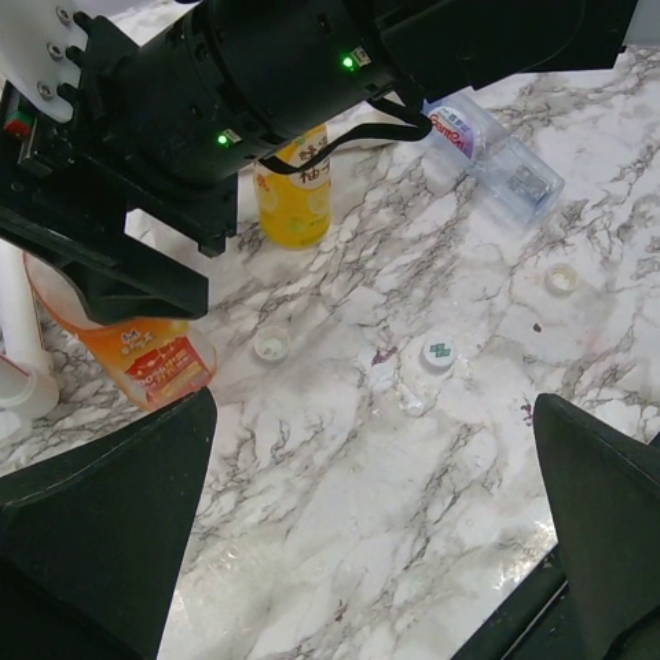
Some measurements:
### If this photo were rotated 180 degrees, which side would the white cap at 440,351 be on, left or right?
left

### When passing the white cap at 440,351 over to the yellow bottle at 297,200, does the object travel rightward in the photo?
no

